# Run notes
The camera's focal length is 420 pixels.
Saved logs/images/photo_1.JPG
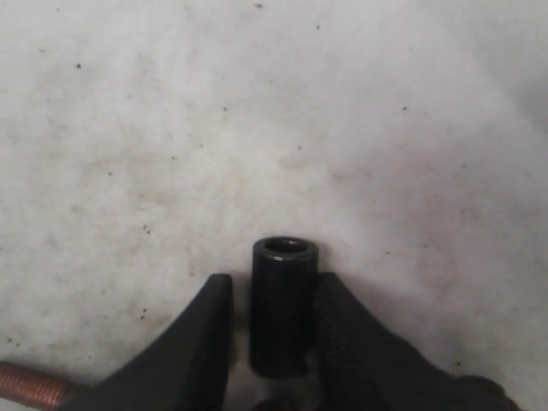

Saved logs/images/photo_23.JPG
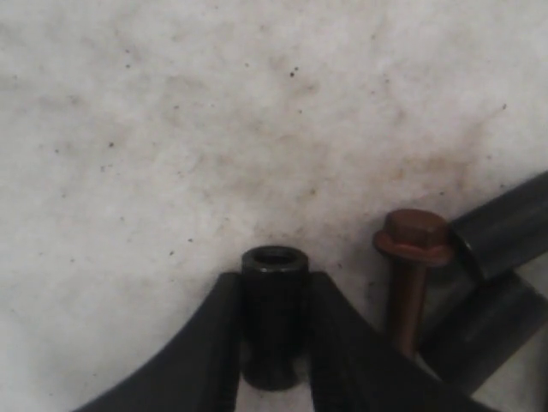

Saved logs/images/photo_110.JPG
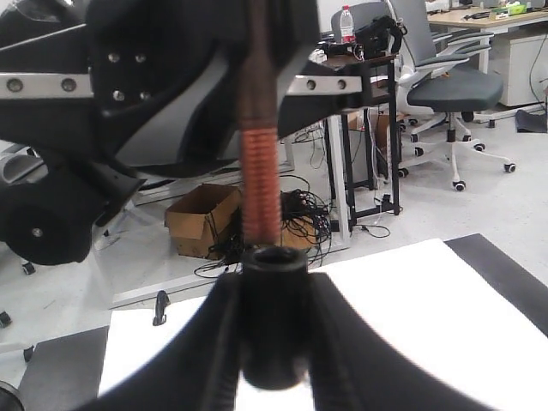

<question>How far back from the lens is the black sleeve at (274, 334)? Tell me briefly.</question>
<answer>Roughly 104 mm from the viewpoint.</answer>
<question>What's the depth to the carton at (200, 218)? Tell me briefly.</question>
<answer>It's about 2021 mm away.</answer>
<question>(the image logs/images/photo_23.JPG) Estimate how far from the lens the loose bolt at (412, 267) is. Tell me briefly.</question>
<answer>Around 107 mm.</answer>
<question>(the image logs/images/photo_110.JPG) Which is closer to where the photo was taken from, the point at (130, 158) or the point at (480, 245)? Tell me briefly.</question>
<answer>Pretty sure it's the point at (130, 158).</answer>
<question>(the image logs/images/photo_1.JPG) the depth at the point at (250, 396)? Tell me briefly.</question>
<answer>It's roughly 129 mm from the lens.</answer>
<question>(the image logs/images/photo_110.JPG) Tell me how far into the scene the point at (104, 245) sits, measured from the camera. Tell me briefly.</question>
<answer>I'd estimate 2430 mm.</answer>
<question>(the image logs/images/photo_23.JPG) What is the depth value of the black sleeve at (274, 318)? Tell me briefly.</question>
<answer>Depth: 105 mm.</answer>
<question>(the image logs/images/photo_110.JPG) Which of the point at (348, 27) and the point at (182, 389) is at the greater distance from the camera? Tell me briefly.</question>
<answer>The point at (348, 27) is more distant.</answer>
